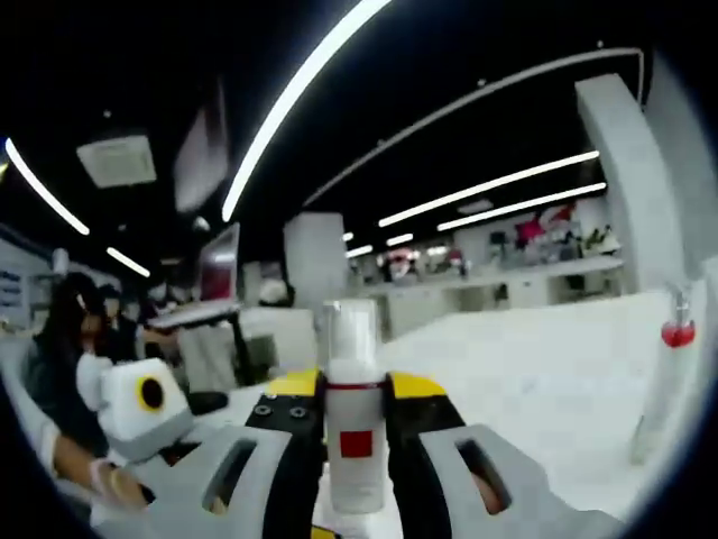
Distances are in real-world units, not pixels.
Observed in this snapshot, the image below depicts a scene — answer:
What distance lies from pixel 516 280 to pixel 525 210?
3.295 meters

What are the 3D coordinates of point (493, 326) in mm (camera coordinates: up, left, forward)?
(-185, -432, 653)

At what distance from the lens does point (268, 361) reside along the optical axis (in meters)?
1.818

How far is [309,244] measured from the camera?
4.616 metres

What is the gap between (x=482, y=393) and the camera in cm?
30.2

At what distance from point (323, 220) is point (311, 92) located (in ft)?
9.646

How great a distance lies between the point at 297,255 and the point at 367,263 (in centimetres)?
164.6

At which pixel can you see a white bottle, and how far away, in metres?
(357, 448), 0.088 metres

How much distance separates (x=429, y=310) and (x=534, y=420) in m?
2.549

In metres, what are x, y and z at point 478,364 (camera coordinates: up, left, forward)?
(-0.198, -0.249, 0.415)

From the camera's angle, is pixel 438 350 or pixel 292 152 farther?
pixel 292 152

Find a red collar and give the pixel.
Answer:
(678, 335)

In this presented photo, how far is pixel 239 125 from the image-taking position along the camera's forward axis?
2140mm

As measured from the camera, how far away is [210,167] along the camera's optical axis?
58.7 centimetres

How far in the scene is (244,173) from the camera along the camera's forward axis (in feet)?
9.287

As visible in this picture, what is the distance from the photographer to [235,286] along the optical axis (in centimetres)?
62.1

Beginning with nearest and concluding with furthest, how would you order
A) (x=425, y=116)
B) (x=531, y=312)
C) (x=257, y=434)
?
1. (x=257, y=434)
2. (x=531, y=312)
3. (x=425, y=116)

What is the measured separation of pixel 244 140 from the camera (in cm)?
242.0

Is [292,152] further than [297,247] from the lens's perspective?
No
